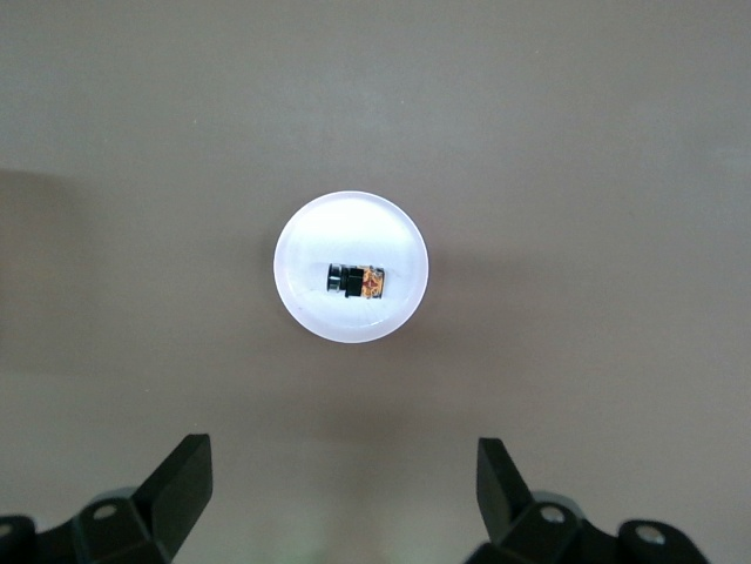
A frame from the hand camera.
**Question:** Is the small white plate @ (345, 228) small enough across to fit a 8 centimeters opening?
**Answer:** nope

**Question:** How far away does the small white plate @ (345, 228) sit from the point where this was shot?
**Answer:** approx. 55.0 centimeters

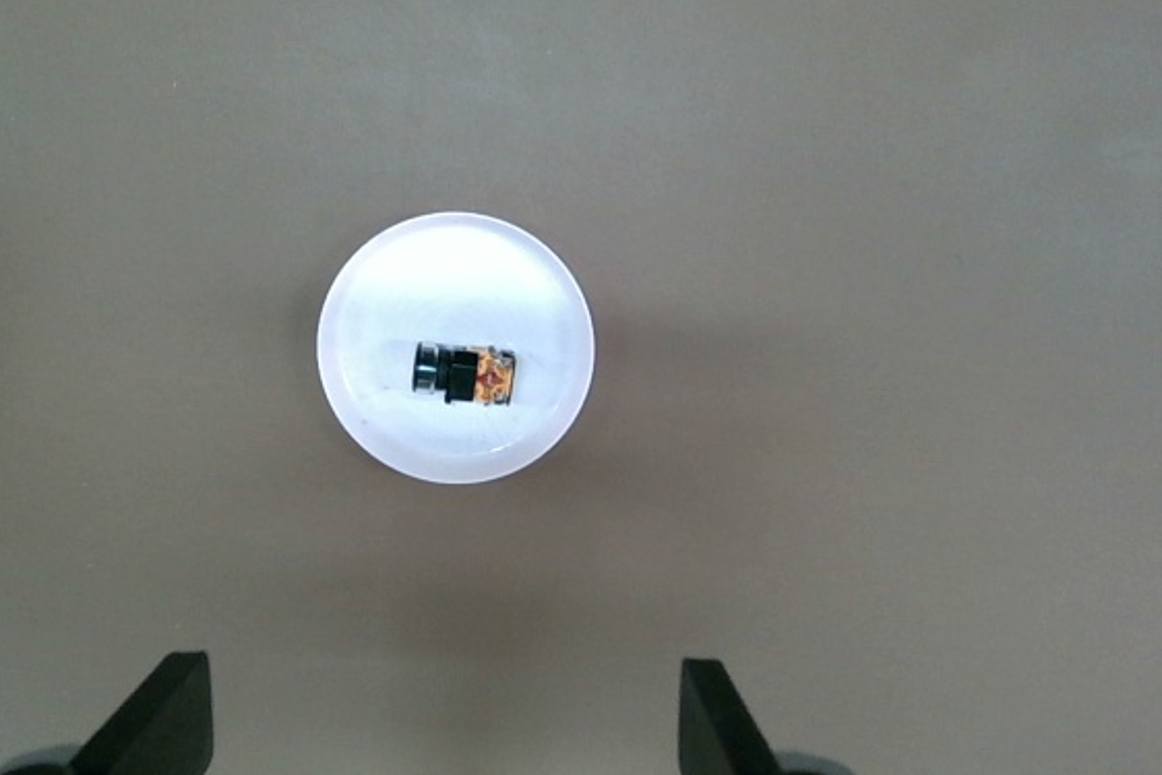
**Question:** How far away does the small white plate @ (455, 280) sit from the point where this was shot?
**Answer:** approx. 54.0 centimeters

